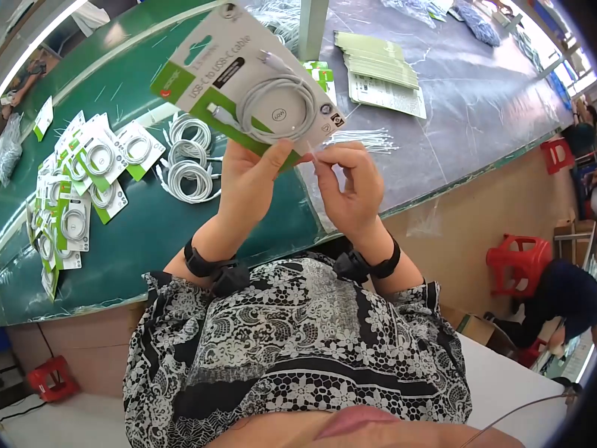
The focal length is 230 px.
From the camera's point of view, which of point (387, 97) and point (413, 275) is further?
point (387, 97)

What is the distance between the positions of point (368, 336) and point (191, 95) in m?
0.287

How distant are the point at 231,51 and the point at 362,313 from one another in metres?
0.287

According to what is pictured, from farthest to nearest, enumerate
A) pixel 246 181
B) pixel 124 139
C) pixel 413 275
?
1. pixel 124 139
2. pixel 413 275
3. pixel 246 181

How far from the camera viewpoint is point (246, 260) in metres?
0.444

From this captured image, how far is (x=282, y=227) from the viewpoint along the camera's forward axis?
1.470 feet

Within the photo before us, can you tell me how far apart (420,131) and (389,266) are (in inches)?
14.79

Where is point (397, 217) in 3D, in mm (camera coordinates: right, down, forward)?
(550, -33, 1184)

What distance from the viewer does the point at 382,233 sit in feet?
0.965

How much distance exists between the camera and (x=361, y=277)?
1.209 ft

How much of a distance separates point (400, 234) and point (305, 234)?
97.2 centimetres

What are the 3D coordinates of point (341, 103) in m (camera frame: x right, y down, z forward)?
(0.105, -0.274, 0.470)

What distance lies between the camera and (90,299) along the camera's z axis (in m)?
0.413

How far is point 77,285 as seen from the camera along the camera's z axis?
1.342 ft

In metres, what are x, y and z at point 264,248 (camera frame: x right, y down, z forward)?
(-0.066, 0.047, 0.446)

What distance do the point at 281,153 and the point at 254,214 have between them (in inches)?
2.83

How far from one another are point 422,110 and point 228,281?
55.9 cm

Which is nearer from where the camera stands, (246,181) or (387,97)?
(246,181)

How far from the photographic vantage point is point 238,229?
24.7 centimetres

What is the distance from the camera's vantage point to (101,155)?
379mm

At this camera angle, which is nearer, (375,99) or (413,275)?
(413,275)

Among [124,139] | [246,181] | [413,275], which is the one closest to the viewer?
[246,181]

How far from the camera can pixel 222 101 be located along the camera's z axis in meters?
0.171
